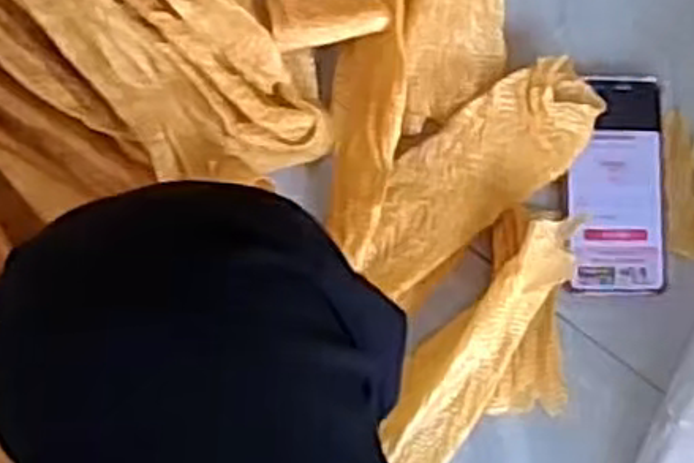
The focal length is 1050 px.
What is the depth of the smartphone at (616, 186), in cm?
77.2
